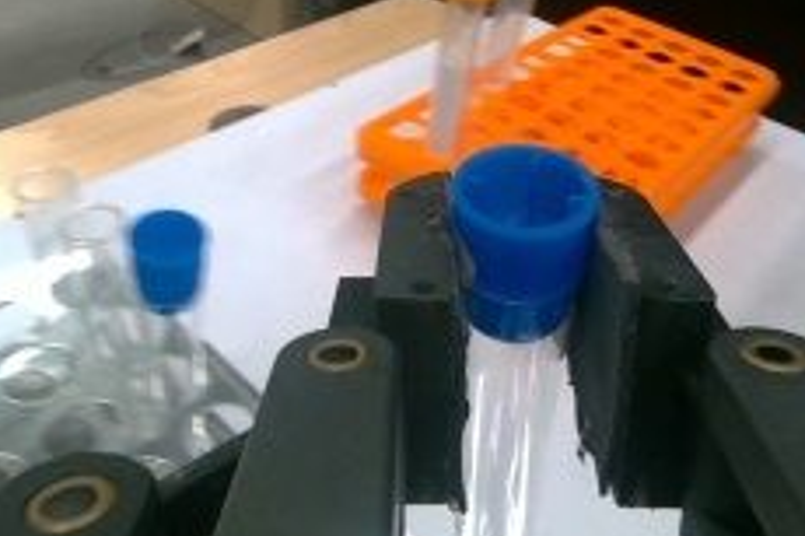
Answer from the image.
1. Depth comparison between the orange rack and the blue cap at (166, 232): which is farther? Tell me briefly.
Probably the orange rack.
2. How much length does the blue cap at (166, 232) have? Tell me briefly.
Somewhere around 22 millimetres.
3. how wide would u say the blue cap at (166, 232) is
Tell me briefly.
Close to 13 millimetres.
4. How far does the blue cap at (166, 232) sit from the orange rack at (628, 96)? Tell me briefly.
Straight line: 301 millimetres.
